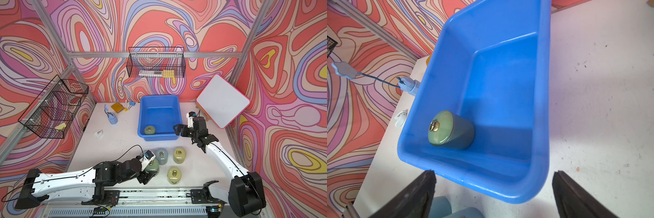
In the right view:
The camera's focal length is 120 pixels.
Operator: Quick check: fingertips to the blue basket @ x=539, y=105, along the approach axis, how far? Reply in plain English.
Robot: Looks like 7.7cm.
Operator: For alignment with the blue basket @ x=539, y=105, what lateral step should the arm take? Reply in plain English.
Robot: Approximately 5.2cm right.
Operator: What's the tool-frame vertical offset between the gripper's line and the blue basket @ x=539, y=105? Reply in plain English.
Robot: You need 2.2cm up.
